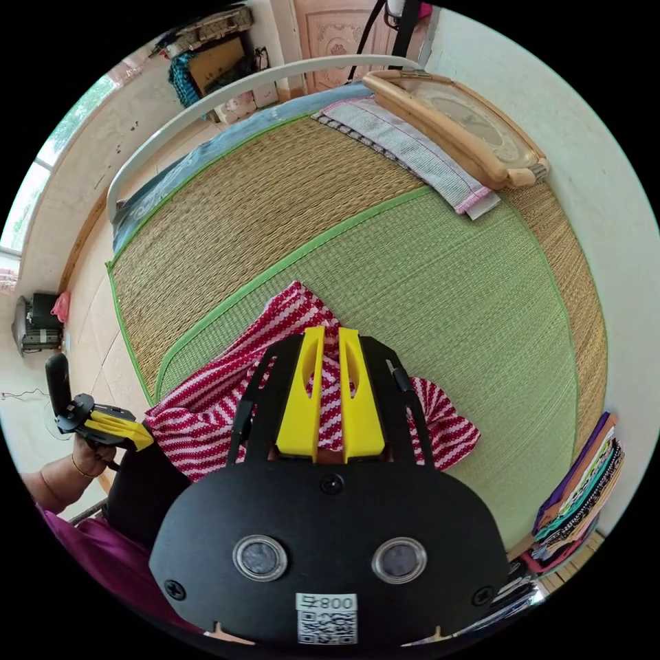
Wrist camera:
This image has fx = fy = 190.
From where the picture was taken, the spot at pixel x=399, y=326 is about 24.7cm away.
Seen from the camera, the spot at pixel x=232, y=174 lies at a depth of 23.8cm.
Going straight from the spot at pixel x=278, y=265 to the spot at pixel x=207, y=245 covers 13.1cm.
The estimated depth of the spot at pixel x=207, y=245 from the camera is 24.6cm.
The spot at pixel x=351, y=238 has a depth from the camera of 24.3cm.
